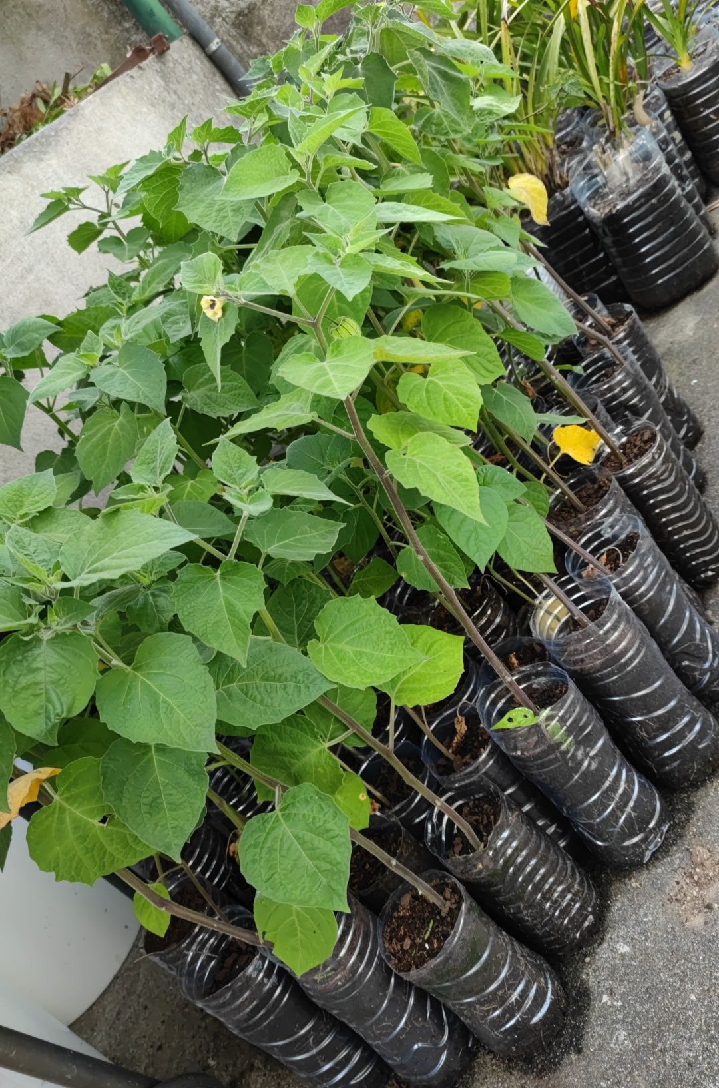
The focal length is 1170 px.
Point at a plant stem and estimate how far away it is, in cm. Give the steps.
Location: (427, 560)
Edges: (346, 400), (535, 711)
Span in pixels = sqrt((535 - 346)**2 + (711 - 400)**2) = 364 px
Real span ~ 30.7 cm
Depth = focal length * real span / span in pixels = 1170 * 30.7 / 364 = 98.7 cm
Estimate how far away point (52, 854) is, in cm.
86.9
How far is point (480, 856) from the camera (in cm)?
106.8
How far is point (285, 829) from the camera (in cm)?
88.2
